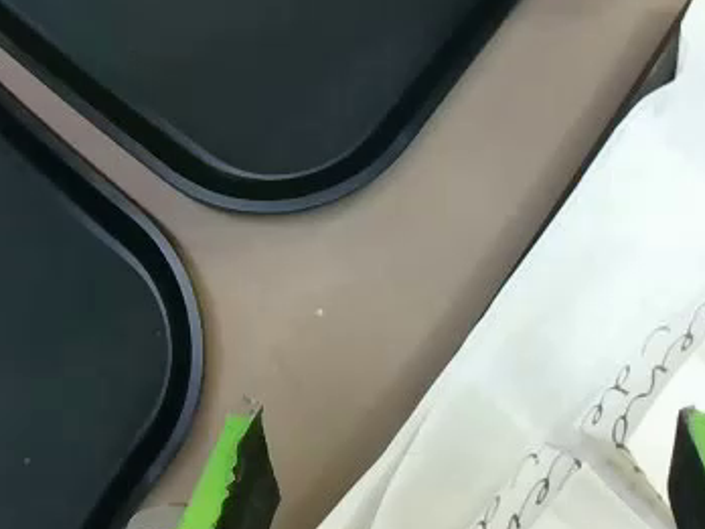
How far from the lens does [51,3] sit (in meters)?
0.279

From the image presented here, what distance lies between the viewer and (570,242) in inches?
9.40

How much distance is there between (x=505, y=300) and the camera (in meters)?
0.236

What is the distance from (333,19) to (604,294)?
147 mm

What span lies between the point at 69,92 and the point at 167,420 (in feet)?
0.437

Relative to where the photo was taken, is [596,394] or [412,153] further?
[412,153]

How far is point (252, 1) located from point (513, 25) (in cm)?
10.5

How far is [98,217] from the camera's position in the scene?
267 millimetres

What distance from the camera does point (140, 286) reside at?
26.4cm

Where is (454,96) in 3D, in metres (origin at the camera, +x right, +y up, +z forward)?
(0.038, 0.064, 0.272)

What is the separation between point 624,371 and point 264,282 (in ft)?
0.431

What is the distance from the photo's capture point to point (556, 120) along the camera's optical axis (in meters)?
0.271

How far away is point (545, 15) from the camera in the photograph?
276mm

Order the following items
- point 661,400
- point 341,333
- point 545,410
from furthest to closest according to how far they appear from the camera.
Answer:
point 341,333 > point 545,410 > point 661,400

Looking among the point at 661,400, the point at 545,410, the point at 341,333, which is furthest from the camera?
the point at 341,333

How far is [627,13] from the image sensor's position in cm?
27.6

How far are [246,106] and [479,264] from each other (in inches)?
4.14

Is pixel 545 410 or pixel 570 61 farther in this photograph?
pixel 570 61

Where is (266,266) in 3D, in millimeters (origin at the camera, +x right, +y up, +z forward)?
(-31, -1, 265)

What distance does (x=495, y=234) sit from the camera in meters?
0.264

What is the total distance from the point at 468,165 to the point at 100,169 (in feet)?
0.464

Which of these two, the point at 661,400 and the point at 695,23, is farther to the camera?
the point at 695,23

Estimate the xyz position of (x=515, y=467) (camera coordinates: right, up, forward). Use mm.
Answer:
(52, -67, 231)
